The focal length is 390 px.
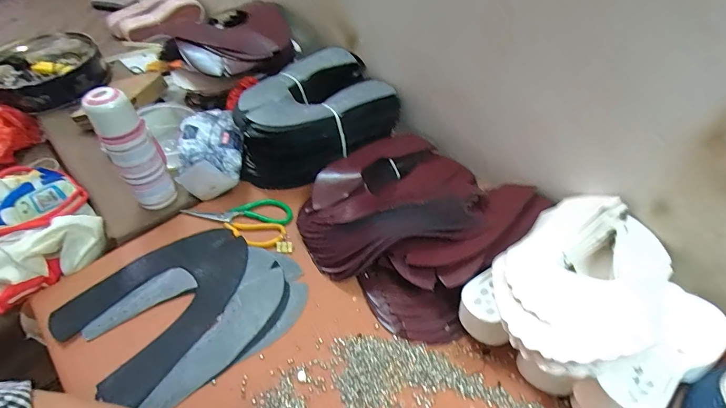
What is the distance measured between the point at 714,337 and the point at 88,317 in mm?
840

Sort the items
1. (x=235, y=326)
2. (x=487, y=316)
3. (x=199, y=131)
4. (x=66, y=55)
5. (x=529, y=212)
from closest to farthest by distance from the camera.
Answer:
(x=487, y=316) < (x=235, y=326) < (x=529, y=212) < (x=199, y=131) < (x=66, y=55)

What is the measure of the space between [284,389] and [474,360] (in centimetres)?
25.0

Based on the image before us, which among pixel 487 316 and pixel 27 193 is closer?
pixel 487 316

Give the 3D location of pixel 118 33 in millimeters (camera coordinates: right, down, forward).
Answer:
(-710, -495, 1120)

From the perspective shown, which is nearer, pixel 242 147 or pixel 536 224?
pixel 536 224

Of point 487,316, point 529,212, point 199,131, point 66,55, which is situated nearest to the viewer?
point 487,316

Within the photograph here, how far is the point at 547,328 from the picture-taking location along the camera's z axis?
0.411 meters

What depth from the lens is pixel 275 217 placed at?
0.699 metres

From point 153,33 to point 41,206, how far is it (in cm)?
57.1

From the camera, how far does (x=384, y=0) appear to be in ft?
2.351

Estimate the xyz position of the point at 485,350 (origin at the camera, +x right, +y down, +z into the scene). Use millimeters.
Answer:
(165, 199, 521)

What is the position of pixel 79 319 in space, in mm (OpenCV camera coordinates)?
(-405, 165, 549)

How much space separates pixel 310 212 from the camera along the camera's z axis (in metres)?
0.645

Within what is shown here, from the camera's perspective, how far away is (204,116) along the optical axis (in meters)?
0.723

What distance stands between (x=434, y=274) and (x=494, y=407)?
0.581ft

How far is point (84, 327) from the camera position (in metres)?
0.541

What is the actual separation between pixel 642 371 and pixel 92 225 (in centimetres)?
78.4

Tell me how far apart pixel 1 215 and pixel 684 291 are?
101.1 cm

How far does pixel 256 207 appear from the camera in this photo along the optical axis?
692 mm

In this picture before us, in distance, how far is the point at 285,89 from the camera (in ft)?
2.345

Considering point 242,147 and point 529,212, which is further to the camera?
point 242,147

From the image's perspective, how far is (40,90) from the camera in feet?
2.766
